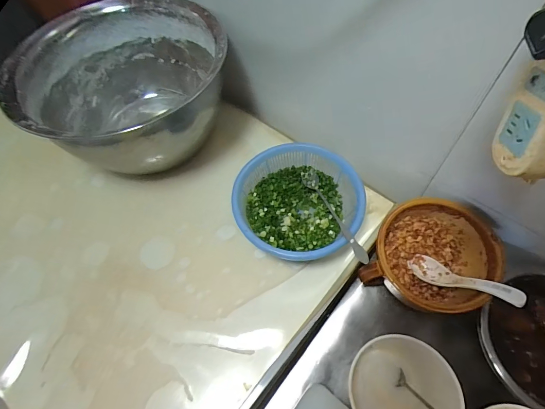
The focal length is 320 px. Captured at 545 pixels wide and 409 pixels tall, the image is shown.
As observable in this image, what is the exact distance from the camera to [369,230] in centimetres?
47.8

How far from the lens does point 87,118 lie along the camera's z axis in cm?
57.7

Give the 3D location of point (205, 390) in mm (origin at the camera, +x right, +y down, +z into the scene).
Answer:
(-79, 220, 387)

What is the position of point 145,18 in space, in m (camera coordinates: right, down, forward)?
(-0.218, -0.321, 0.555)

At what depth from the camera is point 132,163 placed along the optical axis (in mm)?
478

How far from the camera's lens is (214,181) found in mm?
543

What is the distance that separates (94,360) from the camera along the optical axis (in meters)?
0.414

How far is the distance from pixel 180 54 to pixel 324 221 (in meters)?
0.407

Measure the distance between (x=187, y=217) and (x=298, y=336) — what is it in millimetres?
239

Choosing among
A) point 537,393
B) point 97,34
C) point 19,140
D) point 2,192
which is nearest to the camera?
point 537,393

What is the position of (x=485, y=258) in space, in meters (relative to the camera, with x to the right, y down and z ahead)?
(0.284, 0.072, 0.417)

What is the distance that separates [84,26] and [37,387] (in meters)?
0.528

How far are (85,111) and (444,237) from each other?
62.8 cm

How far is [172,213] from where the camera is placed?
50.9cm

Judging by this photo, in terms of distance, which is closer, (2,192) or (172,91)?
(172,91)

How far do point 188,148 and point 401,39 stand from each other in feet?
1.177

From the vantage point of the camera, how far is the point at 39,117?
476 mm

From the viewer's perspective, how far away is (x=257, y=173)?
489 millimetres

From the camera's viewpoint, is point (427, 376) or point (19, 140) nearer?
point (427, 376)

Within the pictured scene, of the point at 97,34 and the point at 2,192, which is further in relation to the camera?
the point at 2,192

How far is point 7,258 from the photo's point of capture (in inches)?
19.09

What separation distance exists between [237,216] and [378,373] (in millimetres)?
272

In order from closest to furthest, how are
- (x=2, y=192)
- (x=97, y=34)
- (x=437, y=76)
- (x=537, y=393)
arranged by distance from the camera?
(x=537, y=393) < (x=437, y=76) < (x=97, y=34) < (x=2, y=192)
